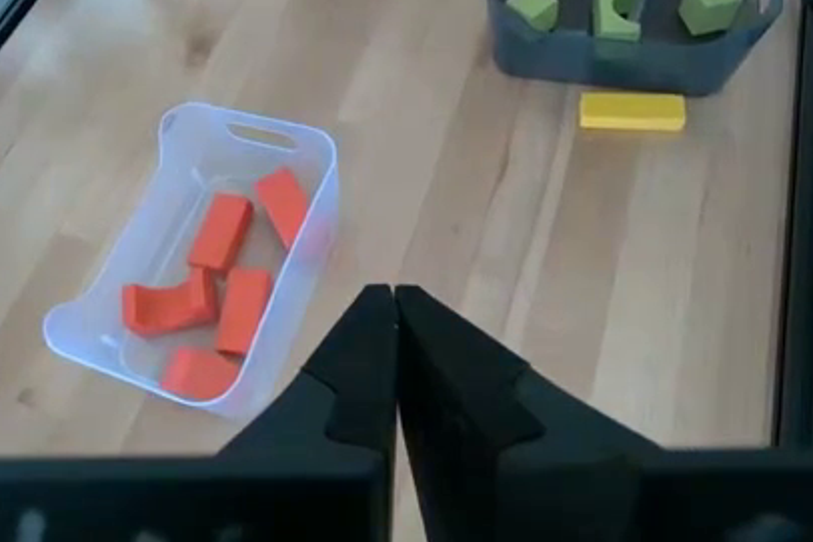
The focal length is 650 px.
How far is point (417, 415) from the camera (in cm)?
8.8
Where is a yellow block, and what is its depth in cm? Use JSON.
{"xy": [611, 111], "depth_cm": 49.2}
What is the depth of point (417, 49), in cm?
56.8
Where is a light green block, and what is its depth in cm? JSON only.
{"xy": [531, 3], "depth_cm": 52.5}
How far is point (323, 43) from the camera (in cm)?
59.1
